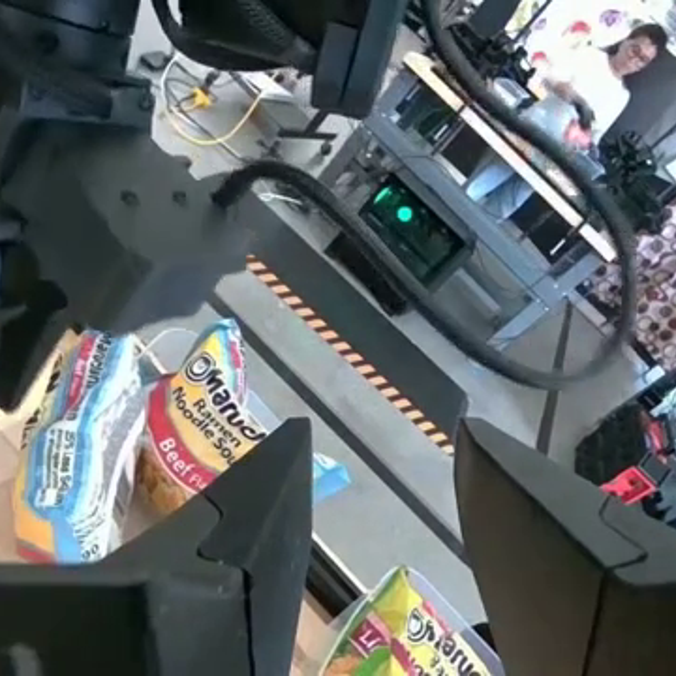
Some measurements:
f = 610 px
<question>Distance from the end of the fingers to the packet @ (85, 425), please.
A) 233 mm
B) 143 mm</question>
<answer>A) 233 mm</answer>
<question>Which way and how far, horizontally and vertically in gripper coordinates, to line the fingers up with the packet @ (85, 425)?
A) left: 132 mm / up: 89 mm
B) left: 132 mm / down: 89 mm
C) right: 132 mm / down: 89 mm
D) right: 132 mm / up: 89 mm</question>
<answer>B) left: 132 mm / down: 89 mm</answer>
